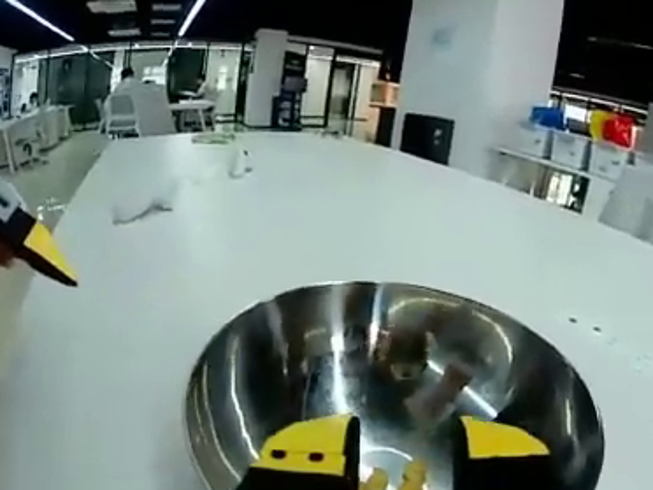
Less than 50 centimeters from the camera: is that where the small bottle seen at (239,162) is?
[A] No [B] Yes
A

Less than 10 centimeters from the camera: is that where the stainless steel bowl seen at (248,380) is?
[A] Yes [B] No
B

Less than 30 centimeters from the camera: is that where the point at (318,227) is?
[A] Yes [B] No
B

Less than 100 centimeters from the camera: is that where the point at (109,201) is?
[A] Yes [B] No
A

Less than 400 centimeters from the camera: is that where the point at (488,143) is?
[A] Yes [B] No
A

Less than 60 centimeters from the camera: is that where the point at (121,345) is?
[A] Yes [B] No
A

